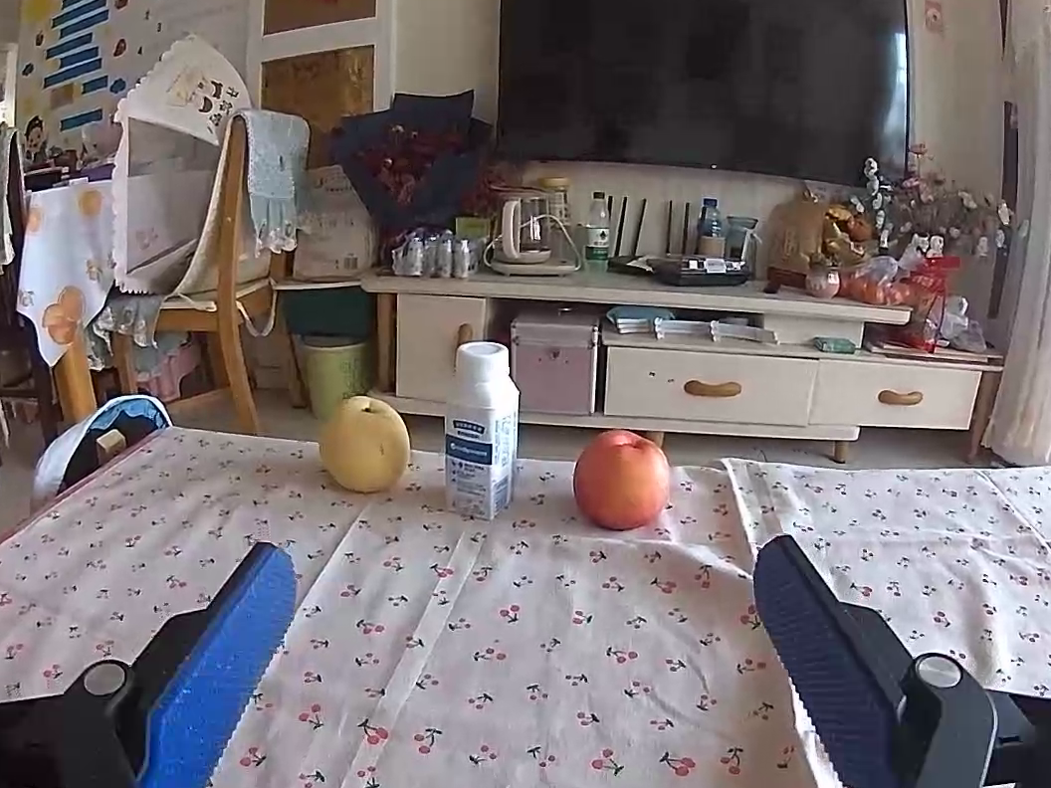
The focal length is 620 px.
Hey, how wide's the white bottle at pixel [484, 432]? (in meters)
Approximately 0.056 meters
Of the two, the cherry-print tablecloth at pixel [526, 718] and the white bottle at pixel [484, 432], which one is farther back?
The white bottle
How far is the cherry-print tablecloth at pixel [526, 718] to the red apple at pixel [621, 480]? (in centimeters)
Approximately 21.0 centimeters
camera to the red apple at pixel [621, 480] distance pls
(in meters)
Approximately 0.458 meters
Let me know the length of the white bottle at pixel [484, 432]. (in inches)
Approximately 5.6 inches
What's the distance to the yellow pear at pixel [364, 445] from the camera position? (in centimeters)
Approximately 49.8 centimeters
